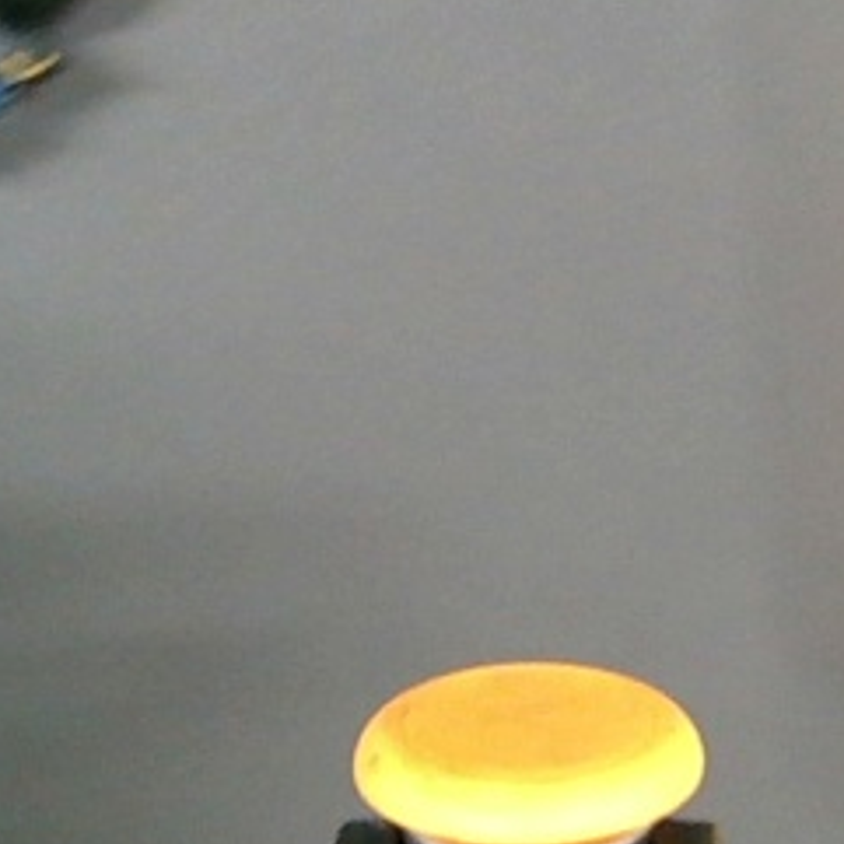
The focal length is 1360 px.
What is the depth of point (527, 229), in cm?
34.2
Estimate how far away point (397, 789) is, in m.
0.14
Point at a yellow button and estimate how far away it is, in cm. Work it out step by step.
Pixel: (502, 761)
Edges: (355, 759), (702, 759)
Apparent span = 702 − 355 = 347 px
True span ≈ 3.8 cm
Distance from the camera = focal length × true span / apparent span = 1360 × 3.8 / 347 = 14.9 cm
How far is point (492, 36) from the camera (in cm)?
32.9
